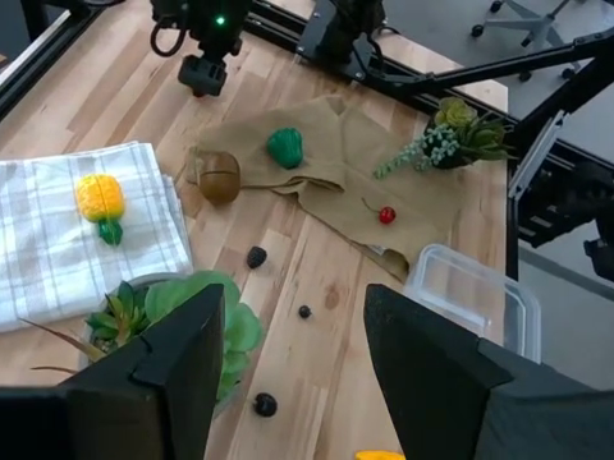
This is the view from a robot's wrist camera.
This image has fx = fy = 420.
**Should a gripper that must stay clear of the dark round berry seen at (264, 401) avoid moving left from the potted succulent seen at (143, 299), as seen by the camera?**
no

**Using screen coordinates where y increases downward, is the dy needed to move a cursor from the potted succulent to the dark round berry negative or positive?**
positive

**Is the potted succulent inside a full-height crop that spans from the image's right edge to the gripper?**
no

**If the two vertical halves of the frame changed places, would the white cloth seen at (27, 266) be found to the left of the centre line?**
no

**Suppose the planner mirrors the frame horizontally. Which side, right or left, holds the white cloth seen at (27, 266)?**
right

